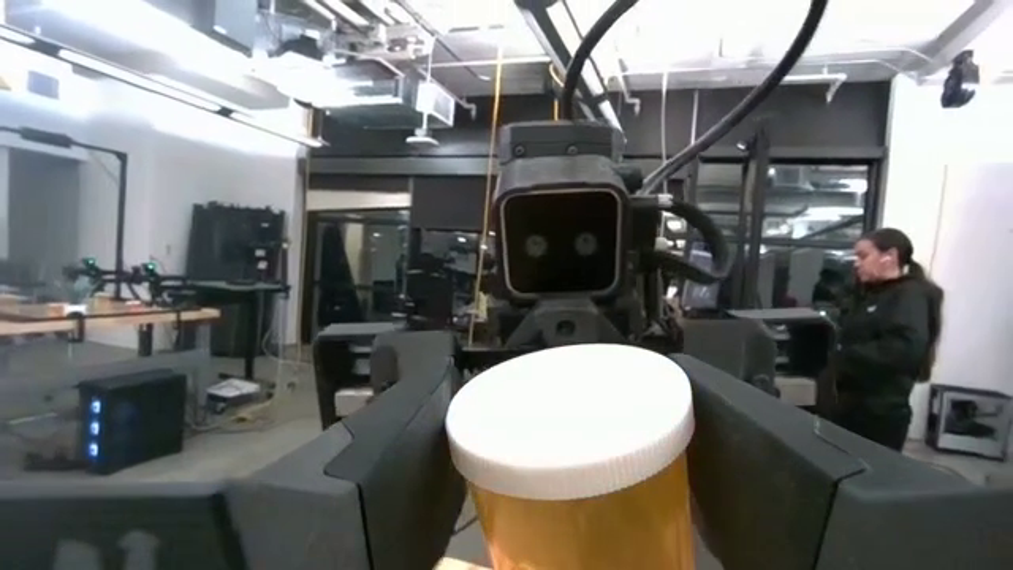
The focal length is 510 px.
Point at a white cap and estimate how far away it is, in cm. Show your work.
Location: (572, 418)
Edges: (449, 439), (691, 406)
Size in the image = √((691 - 449)² + (439 - 406)²) = 244 px
Real size ≈ 4.1 cm
Depth = focal length × real size / size in the image = 510 × 4.1 / 244 = 8.6 cm
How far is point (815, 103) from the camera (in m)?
4.69
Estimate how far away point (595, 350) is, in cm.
10.9
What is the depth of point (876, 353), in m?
2.21
